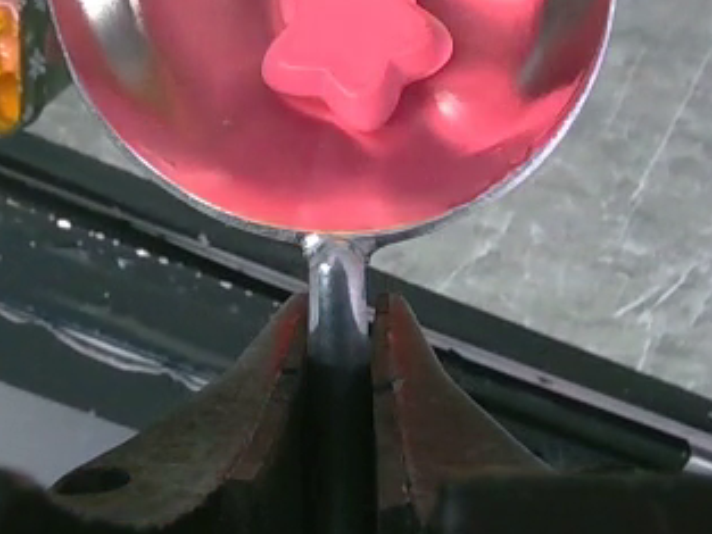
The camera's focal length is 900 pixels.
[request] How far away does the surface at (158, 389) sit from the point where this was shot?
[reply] The depth of the surface at (158, 389) is 46.2 centimeters.
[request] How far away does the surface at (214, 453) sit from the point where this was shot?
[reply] The depth of the surface at (214, 453) is 8.5 centimeters.
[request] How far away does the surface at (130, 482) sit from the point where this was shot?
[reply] The depth of the surface at (130, 482) is 7.5 centimeters.
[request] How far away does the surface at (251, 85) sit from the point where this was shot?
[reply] The depth of the surface at (251, 85) is 11.7 centimeters.
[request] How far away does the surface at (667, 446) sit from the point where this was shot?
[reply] The depth of the surface at (667, 446) is 43.0 centimeters.
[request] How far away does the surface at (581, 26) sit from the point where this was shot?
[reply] The depth of the surface at (581, 26) is 11.2 centimeters.
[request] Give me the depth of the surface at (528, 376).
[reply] In this image, the depth of the surface at (528, 376) is roughly 42.8 centimeters.
